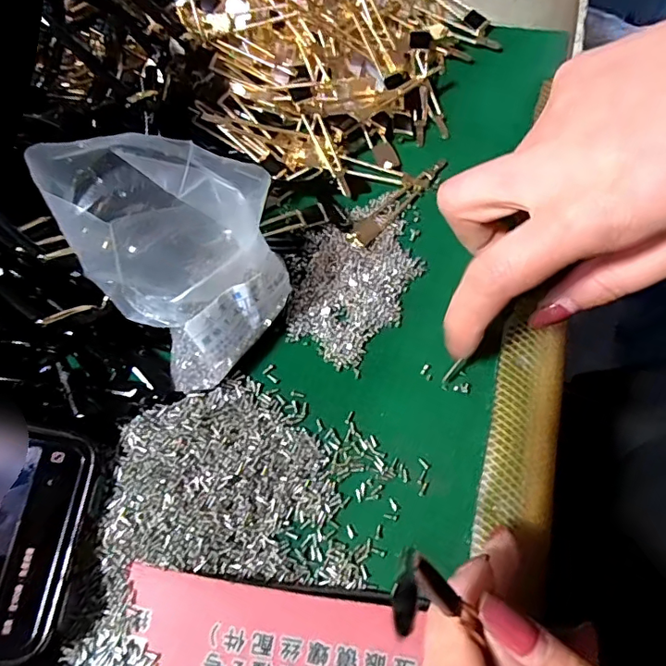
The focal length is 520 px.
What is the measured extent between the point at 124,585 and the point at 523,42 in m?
0.333

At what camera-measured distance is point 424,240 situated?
0.251 m

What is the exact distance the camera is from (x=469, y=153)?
0.887ft

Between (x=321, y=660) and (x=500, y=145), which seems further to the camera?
(x=500, y=145)

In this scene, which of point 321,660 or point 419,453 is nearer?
point 321,660

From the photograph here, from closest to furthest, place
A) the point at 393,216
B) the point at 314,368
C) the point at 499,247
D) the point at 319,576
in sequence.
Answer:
the point at 499,247 < the point at 319,576 < the point at 314,368 < the point at 393,216

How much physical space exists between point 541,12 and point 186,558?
33.7 cm

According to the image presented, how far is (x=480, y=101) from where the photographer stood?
28.1cm

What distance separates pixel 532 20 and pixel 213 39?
180 millimetres

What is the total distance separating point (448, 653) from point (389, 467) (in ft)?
0.278

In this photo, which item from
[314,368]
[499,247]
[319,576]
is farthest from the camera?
[314,368]

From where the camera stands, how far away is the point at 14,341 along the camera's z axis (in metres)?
0.218

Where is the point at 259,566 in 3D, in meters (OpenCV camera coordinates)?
(-0.029, 0.091, 0.202)

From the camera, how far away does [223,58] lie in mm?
263

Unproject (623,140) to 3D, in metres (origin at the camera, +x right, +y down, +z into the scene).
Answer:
(0.094, -0.063, 0.169)

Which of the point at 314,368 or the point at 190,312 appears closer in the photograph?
the point at 190,312

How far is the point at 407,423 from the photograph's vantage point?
0.223 meters

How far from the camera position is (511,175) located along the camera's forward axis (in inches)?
7.59

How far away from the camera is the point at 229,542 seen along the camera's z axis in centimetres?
20.2

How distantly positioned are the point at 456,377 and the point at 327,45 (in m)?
0.179

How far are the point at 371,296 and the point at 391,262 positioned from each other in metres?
0.020

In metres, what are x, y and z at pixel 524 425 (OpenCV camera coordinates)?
(0.081, 0.039, 0.219)

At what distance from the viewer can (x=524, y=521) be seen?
0.208 m
